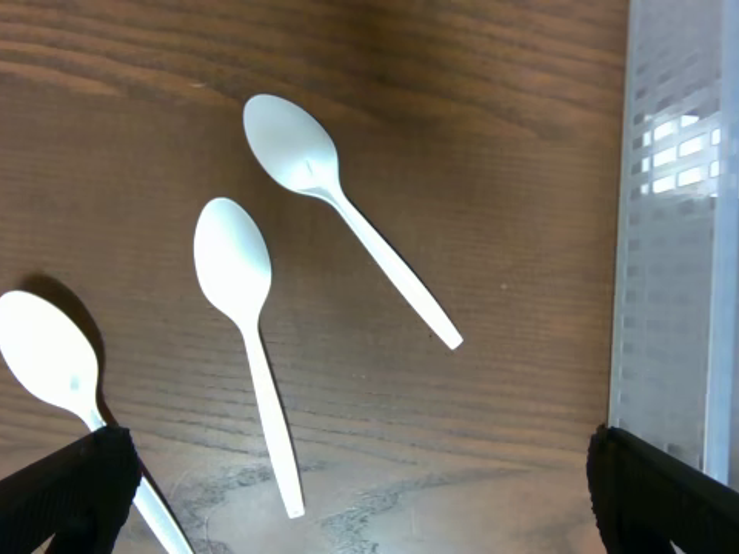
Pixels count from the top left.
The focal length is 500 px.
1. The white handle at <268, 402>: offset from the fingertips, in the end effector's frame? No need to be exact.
Left by 2 inches, down by 4 inches, forward by 5 inches.
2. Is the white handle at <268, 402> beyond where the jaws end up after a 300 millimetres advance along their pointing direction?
No.
